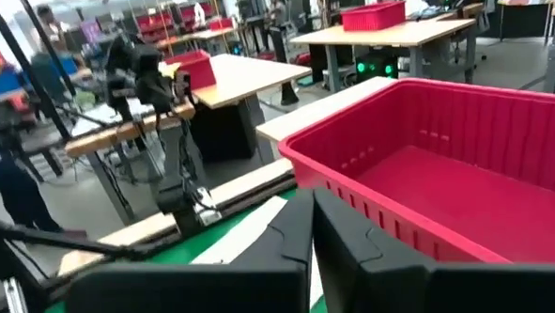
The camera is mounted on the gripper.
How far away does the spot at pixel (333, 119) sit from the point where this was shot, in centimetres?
Around 75 cm.
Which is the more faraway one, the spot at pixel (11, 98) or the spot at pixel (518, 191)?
The spot at pixel (11, 98) is the more distant one.
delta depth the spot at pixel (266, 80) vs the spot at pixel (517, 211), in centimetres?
Approximately 155 cm.
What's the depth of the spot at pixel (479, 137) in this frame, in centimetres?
71 cm or so.
